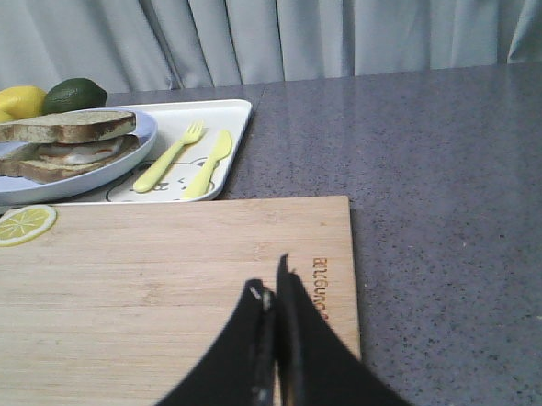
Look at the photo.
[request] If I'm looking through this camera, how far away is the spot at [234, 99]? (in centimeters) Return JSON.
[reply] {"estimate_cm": 68.5}
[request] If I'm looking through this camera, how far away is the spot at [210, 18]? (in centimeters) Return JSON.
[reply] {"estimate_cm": 67.8}
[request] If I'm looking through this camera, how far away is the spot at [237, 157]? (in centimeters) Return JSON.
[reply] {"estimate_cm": 52.1}
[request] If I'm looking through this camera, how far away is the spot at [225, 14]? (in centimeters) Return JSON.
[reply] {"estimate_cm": 68.1}
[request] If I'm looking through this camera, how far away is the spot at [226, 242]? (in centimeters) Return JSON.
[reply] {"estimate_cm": 36.4}
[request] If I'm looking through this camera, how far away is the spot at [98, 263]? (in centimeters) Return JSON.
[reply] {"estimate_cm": 35.9}
